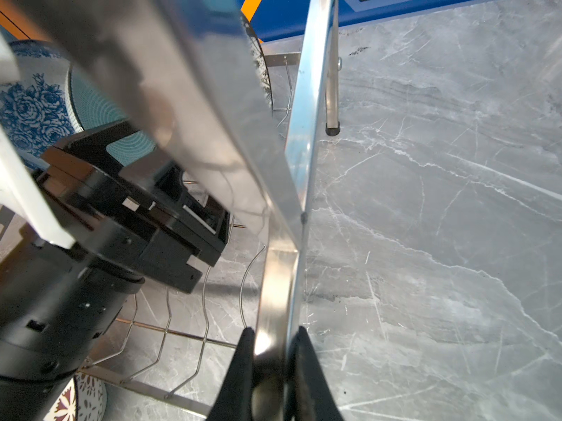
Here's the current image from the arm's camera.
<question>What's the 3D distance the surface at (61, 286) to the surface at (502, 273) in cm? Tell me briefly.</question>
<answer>29.2 cm</answer>
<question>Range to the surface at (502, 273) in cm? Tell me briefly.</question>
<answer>Looks like 19.7 cm.</answer>
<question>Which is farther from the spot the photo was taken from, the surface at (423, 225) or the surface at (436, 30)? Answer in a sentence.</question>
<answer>It would be the surface at (436, 30).</answer>
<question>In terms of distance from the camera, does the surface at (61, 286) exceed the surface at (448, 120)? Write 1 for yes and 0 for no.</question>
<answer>0</answer>
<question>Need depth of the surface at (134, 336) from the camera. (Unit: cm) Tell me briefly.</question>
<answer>Depth: 23.5 cm.</answer>
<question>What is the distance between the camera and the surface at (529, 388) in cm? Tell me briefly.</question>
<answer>Roughly 17.2 cm from the viewpoint.</answer>
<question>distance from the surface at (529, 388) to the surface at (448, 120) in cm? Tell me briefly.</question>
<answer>Roughly 22.0 cm in a straight line.</answer>
